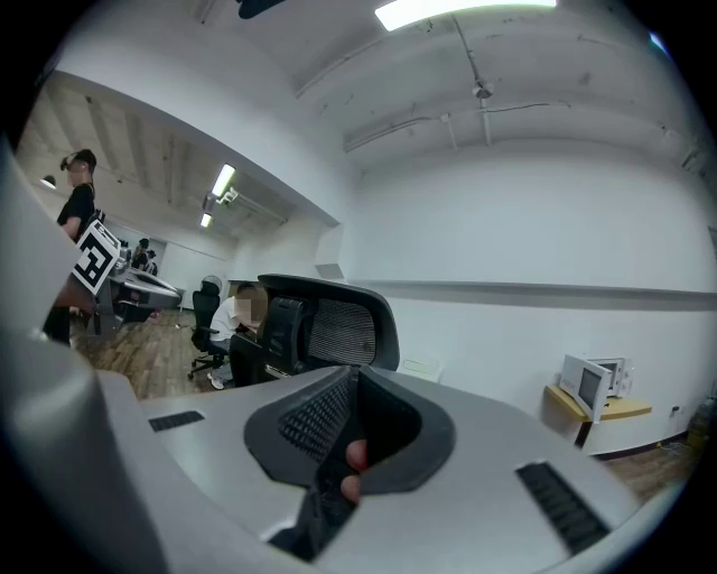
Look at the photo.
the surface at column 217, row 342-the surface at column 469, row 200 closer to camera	The surface at column 469, row 200
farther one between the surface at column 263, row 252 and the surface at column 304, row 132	The surface at column 263, row 252
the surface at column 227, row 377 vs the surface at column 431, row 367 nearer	The surface at column 431, row 367
